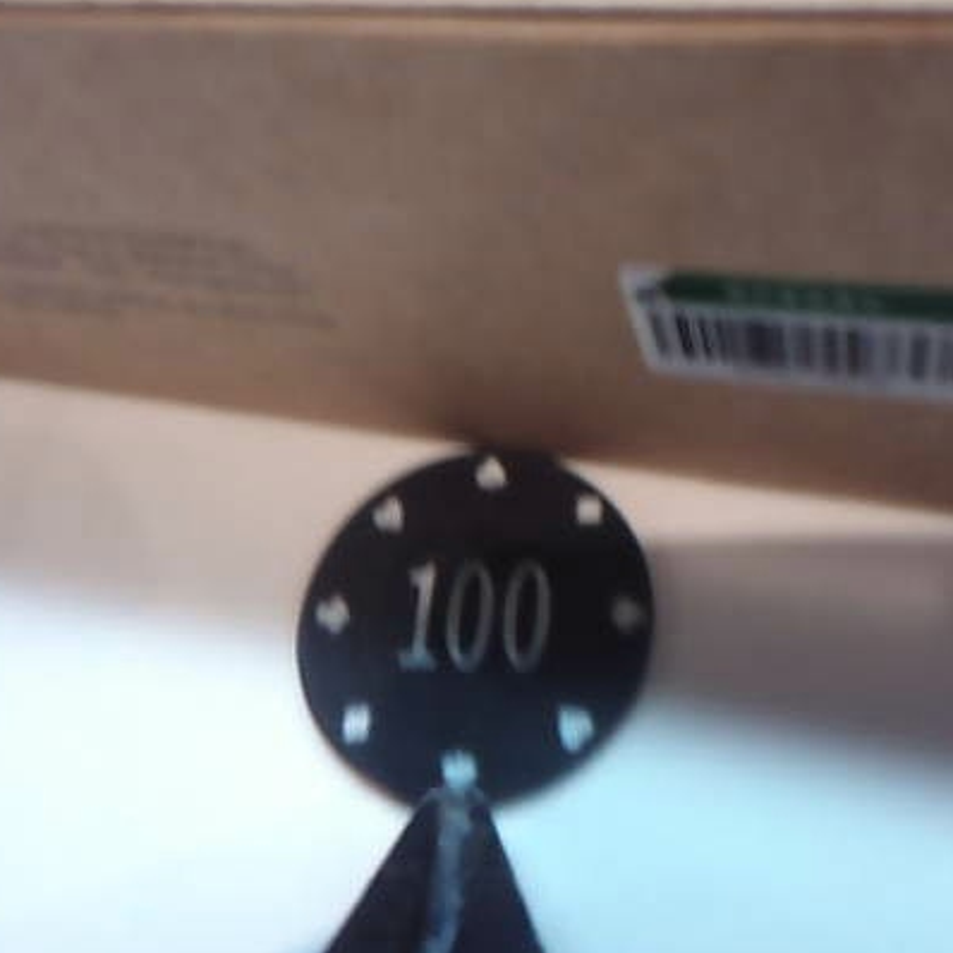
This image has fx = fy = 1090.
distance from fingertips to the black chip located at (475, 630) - 23 mm
